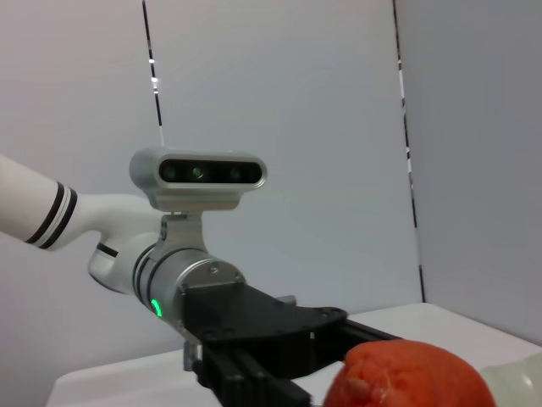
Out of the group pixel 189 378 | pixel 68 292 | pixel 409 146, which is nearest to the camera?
pixel 189 378

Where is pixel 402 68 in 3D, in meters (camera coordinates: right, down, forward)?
(0.210, -0.228, 0.861)

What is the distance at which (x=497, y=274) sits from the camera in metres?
0.70

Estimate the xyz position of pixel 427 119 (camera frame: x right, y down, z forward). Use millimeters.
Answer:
(237, -135, 812)

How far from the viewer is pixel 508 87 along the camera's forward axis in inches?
25.21

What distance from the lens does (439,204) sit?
0.81 m

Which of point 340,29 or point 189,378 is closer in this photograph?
point 189,378

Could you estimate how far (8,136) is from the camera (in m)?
0.74

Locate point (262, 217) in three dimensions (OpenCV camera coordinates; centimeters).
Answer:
(-2.4, 2.1, 82.8)

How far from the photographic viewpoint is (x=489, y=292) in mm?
726

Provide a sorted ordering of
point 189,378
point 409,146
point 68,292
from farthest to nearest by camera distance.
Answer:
1. point 409,146
2. point 68,292
3. point 189,378

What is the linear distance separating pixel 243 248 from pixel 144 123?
0.25 m

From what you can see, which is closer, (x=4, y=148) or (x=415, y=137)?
(x=4, y=148)

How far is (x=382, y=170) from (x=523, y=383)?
468 mm

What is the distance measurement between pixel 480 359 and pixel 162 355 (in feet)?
1.44

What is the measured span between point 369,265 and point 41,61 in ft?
1.96

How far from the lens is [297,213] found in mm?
840

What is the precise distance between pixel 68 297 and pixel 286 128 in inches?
16.60

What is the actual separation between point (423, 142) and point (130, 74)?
46.9 cm

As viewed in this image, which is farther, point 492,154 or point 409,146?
point 409,146

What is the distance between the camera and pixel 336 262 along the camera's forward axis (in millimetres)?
858

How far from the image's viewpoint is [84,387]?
67.6 centimetres

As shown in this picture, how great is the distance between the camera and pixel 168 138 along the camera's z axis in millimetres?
791
